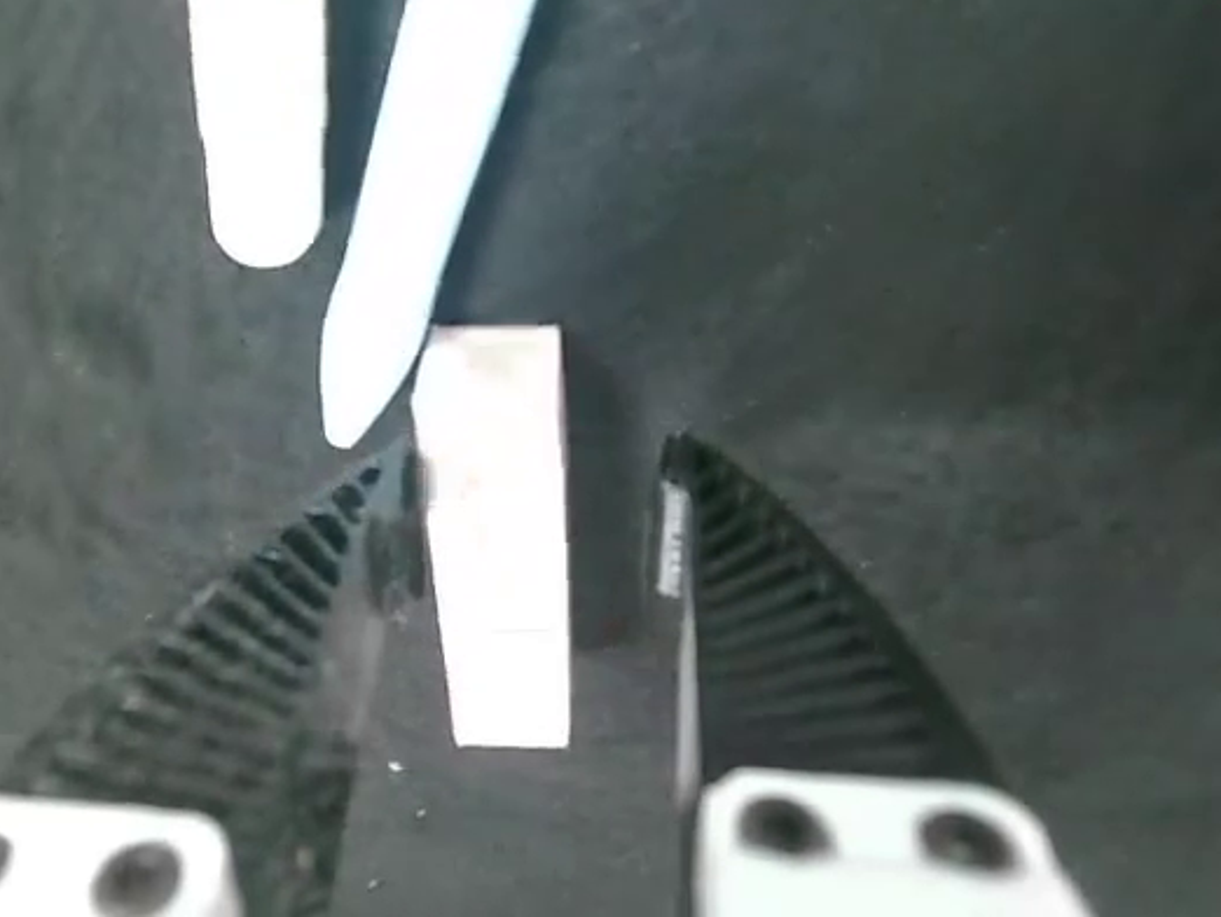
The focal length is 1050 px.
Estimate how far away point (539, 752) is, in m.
0.17
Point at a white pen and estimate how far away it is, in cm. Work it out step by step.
Location: (253, 31)
Opposite edges: (190, 31), (326, 31)
Apparent size = 326 - 190 = 136 px
Real size ≈ 1.3 cm
Distance from the camera = focal length · real size / apparent size = 1050 · 1.3 / 136 = 10.0 cm
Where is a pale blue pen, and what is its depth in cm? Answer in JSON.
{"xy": [452, 76], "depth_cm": 10.2}
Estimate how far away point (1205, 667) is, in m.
0.14
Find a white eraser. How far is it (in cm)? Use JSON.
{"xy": [497, 546], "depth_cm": 13.0}
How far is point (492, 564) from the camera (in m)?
0.13
